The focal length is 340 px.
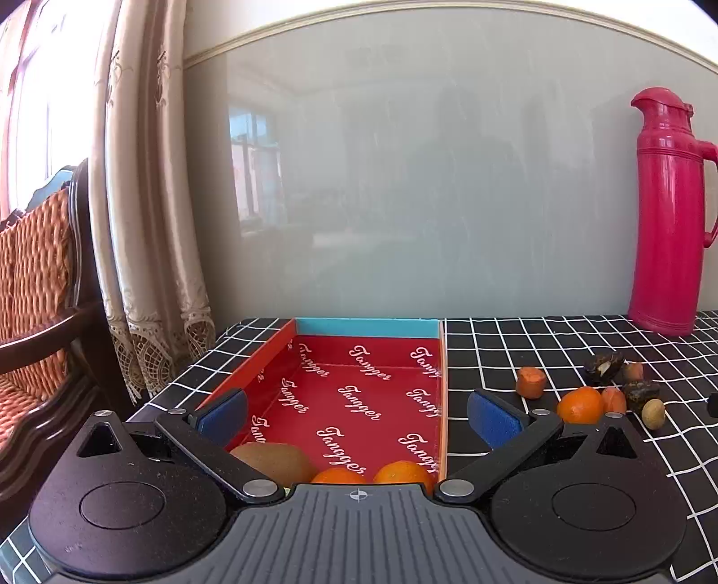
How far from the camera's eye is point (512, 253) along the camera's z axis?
0.491 m

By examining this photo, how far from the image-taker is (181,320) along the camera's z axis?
0.573m

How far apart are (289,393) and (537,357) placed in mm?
289

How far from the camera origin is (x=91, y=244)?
1.714ft

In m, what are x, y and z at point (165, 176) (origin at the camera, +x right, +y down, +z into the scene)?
(-0.337, -0.231, 0.482)

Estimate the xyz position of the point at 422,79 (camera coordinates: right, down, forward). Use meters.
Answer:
(0.101, -0.363, 0.434)

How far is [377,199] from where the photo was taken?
1.686 ft

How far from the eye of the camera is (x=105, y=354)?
54.7cm

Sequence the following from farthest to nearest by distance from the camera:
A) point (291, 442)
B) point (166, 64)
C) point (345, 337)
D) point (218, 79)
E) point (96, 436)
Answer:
point (218, 79), point (166, 64), point (345, 337), point (291, 442), point (96, 436)

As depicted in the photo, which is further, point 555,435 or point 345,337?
point 345,337

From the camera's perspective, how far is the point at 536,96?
1.311 ft

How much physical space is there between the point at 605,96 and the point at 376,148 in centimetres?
41.8

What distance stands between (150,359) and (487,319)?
1.863 ft

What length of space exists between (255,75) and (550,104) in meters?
0.510

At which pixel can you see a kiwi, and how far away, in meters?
(274,458), 0.187 meters

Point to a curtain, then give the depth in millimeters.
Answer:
(148, 202), 485 millimeters

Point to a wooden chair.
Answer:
[41,279]

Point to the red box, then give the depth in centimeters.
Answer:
(359, 404), 30.7 centimeters

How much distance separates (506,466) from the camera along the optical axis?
2.62 inches

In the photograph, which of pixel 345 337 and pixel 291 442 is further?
pixel 345 337

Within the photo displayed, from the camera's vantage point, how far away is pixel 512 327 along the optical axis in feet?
1.474
